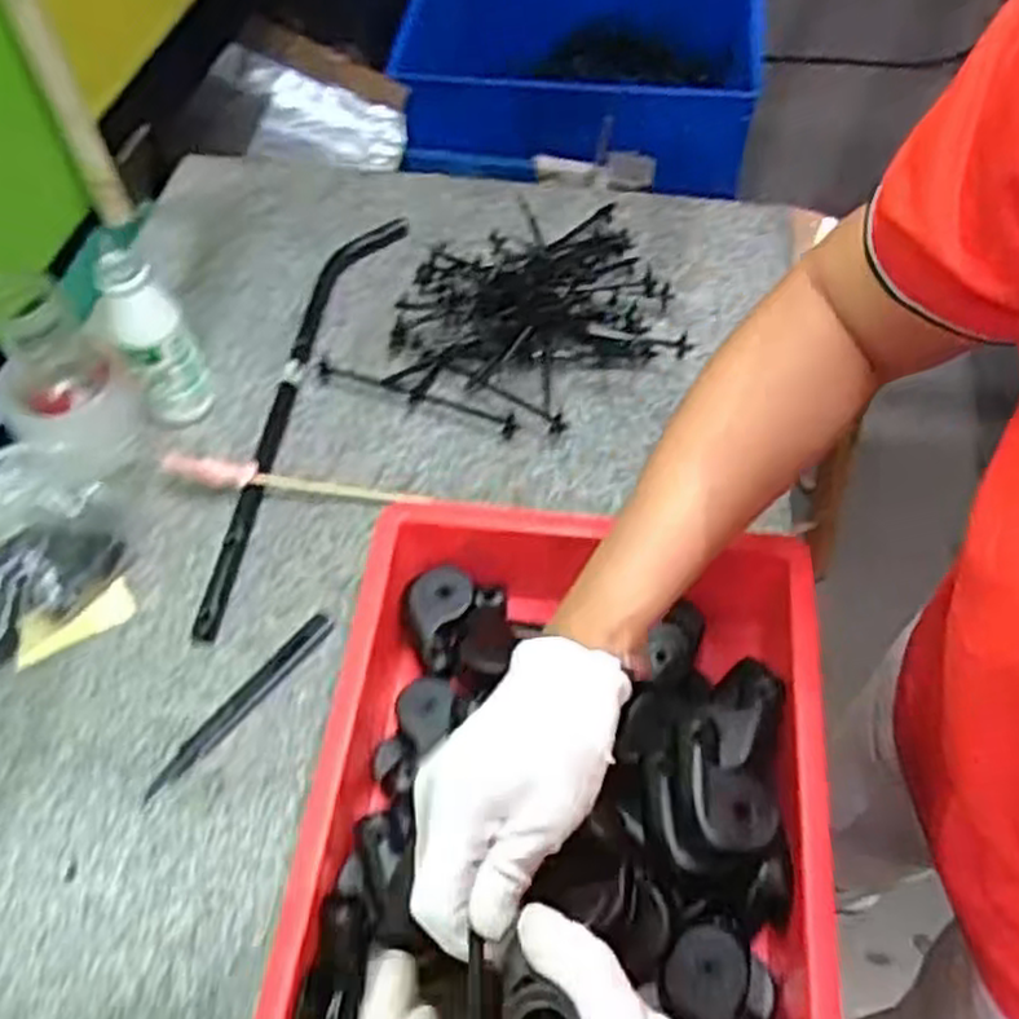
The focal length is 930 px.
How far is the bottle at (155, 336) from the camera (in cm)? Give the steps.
Edge pixels: (102, 253), (198, 421)
Real size parallel to the image plane ≈ 14.3 cm
Apparent size = √((198 - 102)² + (421 - 253)²) = 193 px
Distance = focal length × real size / apparent size = 930 × 14.3 / 193 = 68.9 cm
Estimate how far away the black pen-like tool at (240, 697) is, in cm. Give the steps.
Edge pixels: (142, 802), (330, 616)
Real size parallel to the image plane ≈ 17.0 cm
Apparent size = √((330 - 142)² + (802 - 616)²) = 264 px
Distance = focal length × real size / apparent size = 930 × 17.0 / 264 = 59.9 cm
